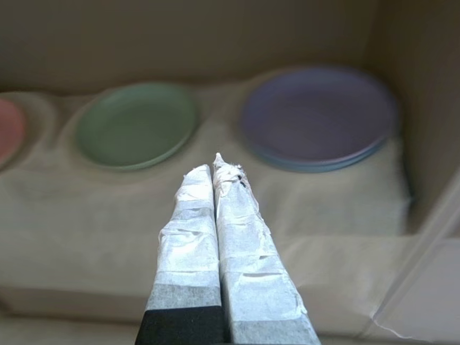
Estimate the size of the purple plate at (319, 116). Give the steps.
Real size ~ 19.6 cm
Edge pixels: (241, 116), (398, 116)
Apparent size = 398 - 241 = 157 px
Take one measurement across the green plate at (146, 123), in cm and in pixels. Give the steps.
Real size ~ 19.3 cm
Edge pixels: (78, 146), (196, 107)
Apparent size = sqrt((196 - 78)**2 + (146 - 107)**2) = 124 px
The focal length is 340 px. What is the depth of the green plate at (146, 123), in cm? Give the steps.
Depth = focal length * real size / apparent size = 340 * 19.3 / 124 = 52.9 cm
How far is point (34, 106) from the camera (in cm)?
61.5
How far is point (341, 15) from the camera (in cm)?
54.8
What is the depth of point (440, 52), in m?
0.369
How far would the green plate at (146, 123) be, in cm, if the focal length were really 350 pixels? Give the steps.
Depth = focal length * real size / apparent size = 350 * 19.3 / 124 = 54.5 cm
